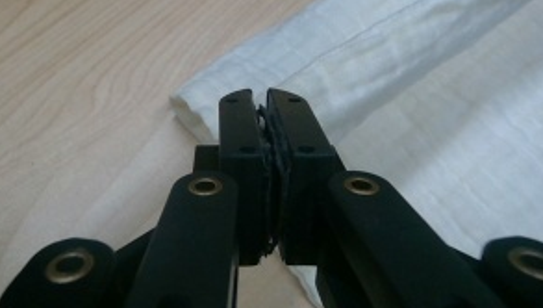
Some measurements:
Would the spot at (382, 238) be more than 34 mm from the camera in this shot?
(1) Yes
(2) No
(1)

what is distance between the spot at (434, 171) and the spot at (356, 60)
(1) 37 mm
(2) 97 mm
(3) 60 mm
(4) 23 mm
(3)

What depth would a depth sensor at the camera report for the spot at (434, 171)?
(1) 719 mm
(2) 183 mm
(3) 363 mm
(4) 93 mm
(2)

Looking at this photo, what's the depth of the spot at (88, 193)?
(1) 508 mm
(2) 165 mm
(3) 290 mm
(2)

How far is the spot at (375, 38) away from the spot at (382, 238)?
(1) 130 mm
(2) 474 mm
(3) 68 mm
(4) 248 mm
(1)

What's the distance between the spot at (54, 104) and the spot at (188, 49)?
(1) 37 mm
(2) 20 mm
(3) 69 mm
(3)

